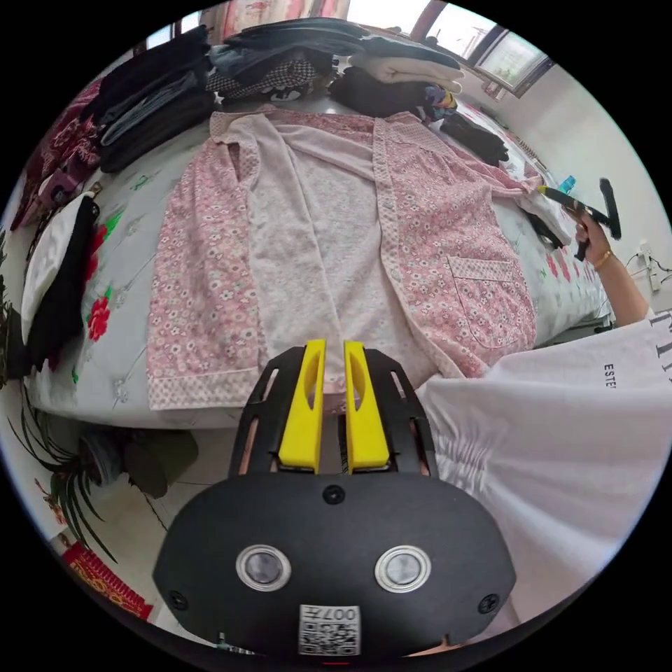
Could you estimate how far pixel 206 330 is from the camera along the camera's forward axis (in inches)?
6.32

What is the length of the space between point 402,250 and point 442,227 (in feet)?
0.265

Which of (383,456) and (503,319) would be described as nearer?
(383,456)

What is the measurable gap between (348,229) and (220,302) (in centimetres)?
16.1

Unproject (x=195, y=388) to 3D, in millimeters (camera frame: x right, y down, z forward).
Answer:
(-139, 45, 155)

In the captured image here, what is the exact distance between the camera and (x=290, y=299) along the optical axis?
187mm

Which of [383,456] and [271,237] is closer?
[383,456]

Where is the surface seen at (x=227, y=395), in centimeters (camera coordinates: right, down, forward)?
(-10.0, 4.7, 15.3)

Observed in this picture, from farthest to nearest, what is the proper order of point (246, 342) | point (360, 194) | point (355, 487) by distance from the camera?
1. point (360, 194)
2. point (246, 342)
3. point (355, 487)

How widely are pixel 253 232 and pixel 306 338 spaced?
134 millimetres

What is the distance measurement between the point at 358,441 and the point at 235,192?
27.2 cm

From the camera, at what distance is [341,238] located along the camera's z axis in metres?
0.206

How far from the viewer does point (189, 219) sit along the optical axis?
17.8 cm

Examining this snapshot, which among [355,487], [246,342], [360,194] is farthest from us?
[360,194]

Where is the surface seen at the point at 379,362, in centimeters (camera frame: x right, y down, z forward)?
(2.0, 1.1, 10.2)

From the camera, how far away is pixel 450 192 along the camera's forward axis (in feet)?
0.740

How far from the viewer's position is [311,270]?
0.193 metres

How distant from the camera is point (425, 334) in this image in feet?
0.662

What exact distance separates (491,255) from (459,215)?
76 mm

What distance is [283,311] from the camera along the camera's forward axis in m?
0.184

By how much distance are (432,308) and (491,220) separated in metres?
0.241

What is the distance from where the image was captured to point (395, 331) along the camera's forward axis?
202 mm

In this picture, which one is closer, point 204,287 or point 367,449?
point 367,449
